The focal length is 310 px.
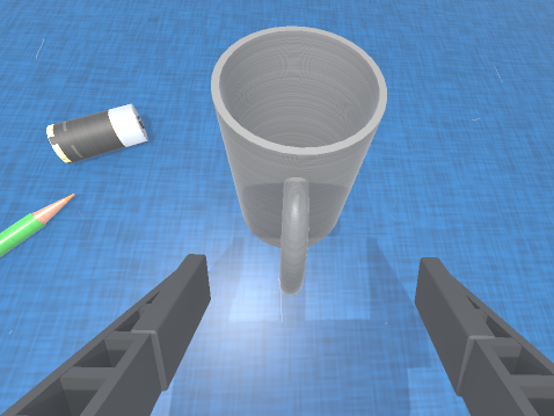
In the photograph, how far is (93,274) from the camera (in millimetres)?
195

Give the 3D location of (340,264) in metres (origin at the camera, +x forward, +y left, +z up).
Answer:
(0.194, -0.041, -0.035)

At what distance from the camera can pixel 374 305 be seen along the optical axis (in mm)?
183

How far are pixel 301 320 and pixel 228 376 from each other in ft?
0.152

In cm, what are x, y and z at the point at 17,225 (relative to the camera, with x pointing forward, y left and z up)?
(19.7, 14.6, -0.9)

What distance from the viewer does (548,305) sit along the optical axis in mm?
180

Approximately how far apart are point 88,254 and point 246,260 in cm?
9.2

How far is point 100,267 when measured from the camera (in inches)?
7.73

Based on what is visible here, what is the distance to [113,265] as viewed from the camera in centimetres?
19.7

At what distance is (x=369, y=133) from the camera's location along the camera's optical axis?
108 mm

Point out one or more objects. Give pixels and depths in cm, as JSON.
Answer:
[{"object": "battery", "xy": [96, 133], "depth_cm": 20.9}, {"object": "mug", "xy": [296, 110], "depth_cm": 17.6}]

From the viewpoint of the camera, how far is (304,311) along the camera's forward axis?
0.183 metres

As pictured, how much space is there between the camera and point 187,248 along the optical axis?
20.0 cm
